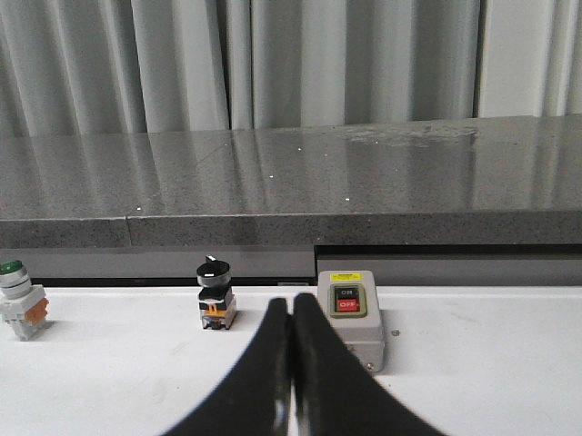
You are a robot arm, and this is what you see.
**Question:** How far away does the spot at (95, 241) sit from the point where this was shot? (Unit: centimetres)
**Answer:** 55.0 centimetres

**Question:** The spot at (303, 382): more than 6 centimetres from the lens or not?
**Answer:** Yes

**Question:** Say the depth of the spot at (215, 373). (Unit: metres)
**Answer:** 0.408 metres

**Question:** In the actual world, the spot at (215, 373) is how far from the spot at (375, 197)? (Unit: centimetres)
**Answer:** 27.7 centimetres

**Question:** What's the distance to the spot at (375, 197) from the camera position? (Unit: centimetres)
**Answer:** 55.1 centimetres

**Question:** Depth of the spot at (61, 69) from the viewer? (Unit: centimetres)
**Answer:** 119.4 centimetres

